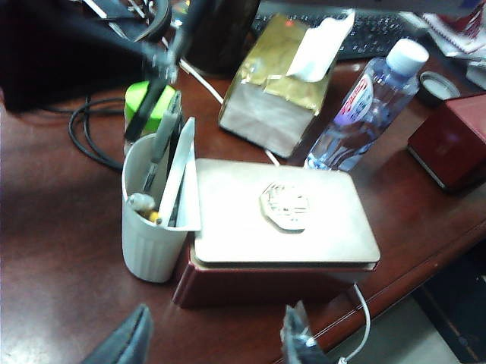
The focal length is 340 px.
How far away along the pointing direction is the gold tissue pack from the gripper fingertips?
Along the tool axis, the gold tissue pack sits beyond the tool tip by 32.4 cm.
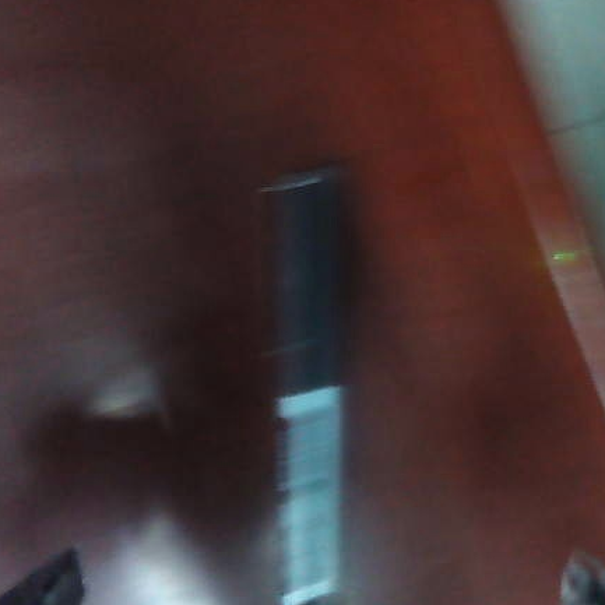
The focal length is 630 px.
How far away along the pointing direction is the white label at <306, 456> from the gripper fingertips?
Along the tool axis, the white label at <306, 456> sits beyond the tool tip by 7.2 cm.
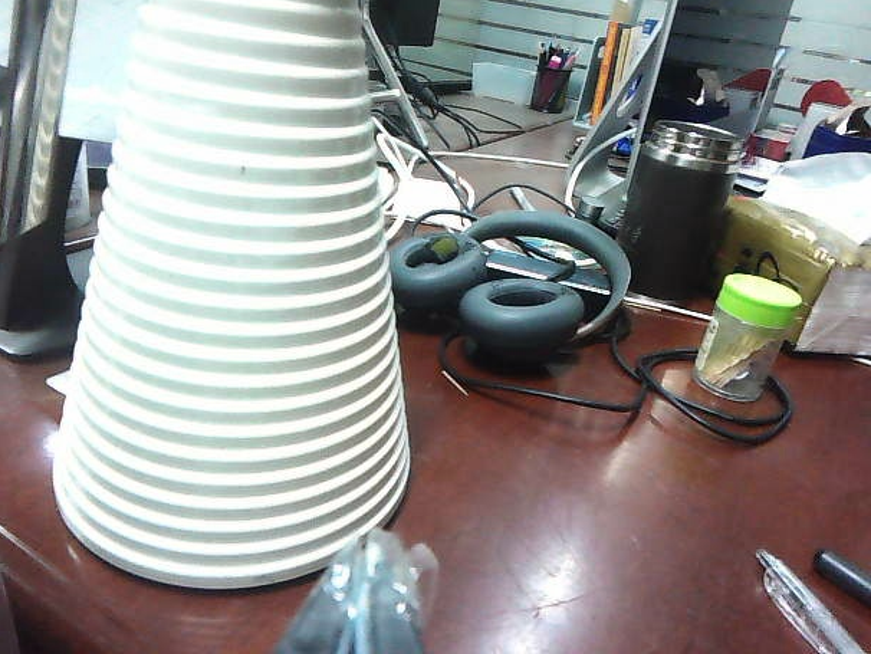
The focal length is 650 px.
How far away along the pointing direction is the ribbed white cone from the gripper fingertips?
Along the tool axis, the ribbed white cone sits beyond the tool tip by 14.4 cm.
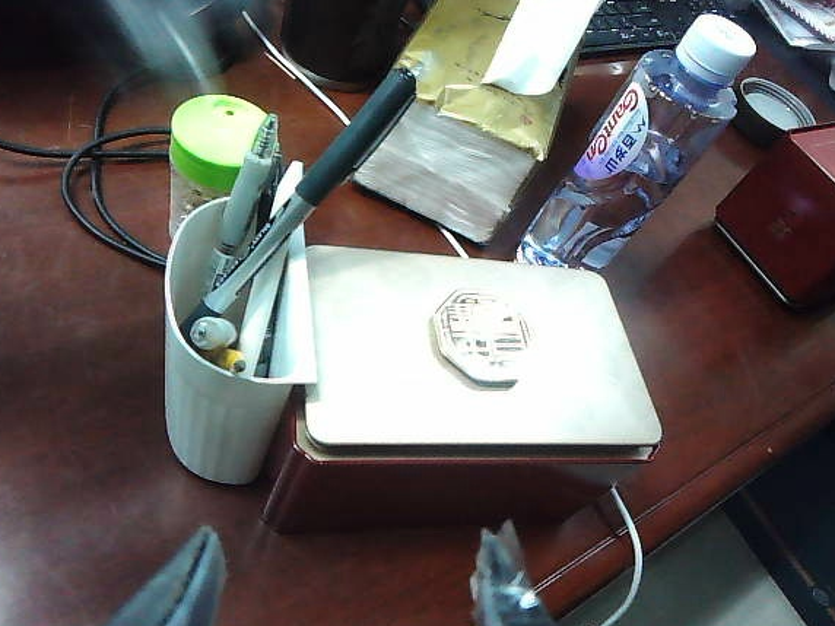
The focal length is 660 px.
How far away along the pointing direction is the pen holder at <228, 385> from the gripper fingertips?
Along the tool axis, the pen holder at <228, 385> sits beyond the tool tip by 11.5 cm.
